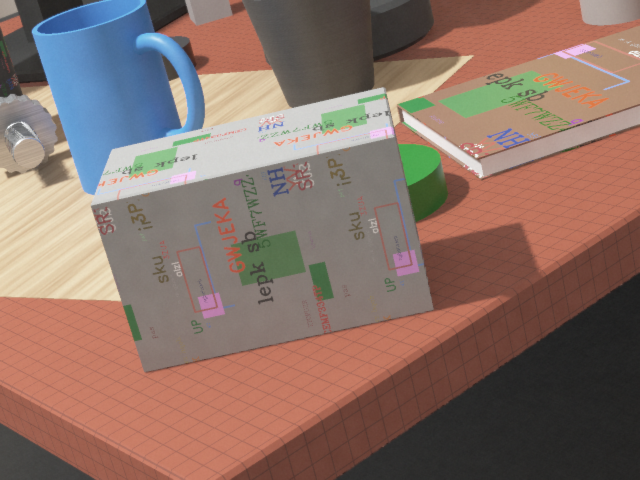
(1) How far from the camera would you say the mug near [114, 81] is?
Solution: 77.7 cm.
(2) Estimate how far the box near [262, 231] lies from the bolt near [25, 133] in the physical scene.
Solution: 33.2 cm.
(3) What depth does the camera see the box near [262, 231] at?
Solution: 56.0 cm.
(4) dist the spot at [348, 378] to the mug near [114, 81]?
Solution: 30.4 cm.
